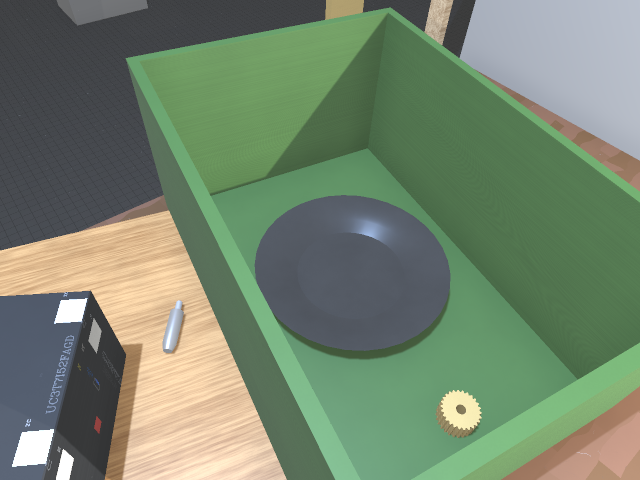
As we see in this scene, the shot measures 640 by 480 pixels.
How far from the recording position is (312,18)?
289.9 centimetres

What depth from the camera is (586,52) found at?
600 mm

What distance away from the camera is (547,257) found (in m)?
0.387

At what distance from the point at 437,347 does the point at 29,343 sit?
310 mm

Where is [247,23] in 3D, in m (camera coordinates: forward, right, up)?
(2.817, -0.430, 1.283)

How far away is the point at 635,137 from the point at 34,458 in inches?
27.35

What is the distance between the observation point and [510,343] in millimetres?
421

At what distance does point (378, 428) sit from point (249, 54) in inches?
13.29

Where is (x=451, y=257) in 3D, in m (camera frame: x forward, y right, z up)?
(0.484, 0.134, -0.018)

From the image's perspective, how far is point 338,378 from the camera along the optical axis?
0.392m

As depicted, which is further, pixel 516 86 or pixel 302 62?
pixel 516 86

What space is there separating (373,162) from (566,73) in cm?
29.7

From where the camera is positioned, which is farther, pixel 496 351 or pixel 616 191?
pixel 496 351

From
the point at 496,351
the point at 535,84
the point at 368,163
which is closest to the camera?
the point at 496,351

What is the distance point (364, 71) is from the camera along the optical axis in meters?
0.507

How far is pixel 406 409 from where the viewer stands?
1.240ft

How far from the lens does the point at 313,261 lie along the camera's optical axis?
18.39 inches
